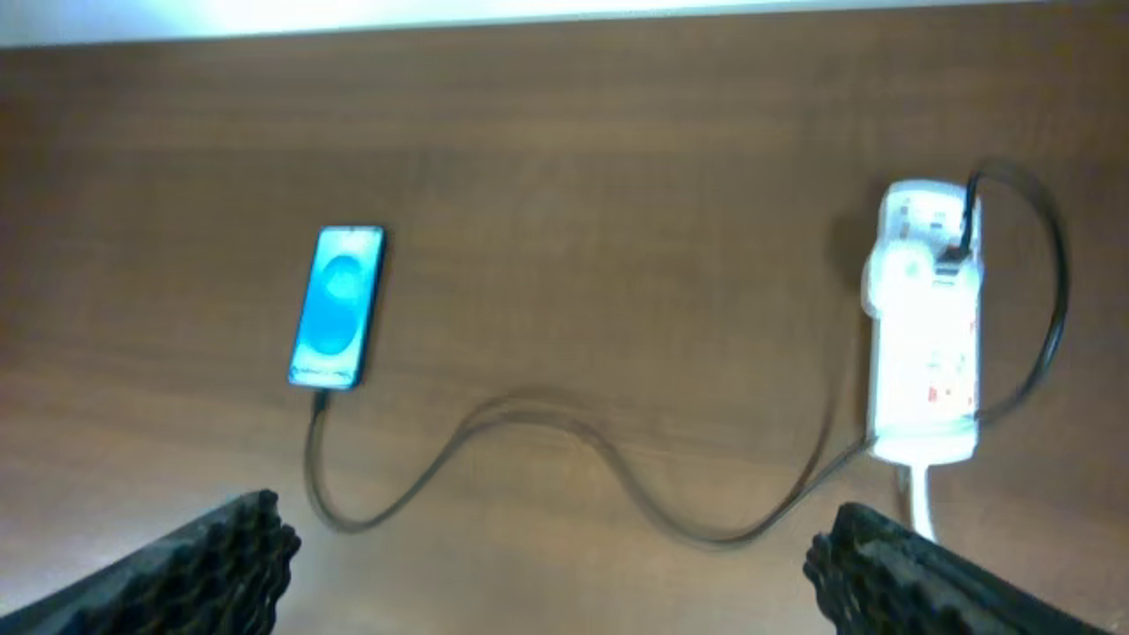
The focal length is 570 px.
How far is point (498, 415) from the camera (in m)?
0.50
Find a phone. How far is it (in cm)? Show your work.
Position in the image: (330, 341)
Edges: (322, 387), (353, 226)
Size in pixels = √((353 - 322)² + (387 - 226)²) = 164 px
Real size ≈ 16.1 cm
Distance = focal length · real size / size in pixels = 570 · 16.1 / 164 = 56.0 cm
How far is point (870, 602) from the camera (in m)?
0.08
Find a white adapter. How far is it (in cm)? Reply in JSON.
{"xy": [919, 283], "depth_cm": 39.4}
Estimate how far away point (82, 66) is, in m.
0.74
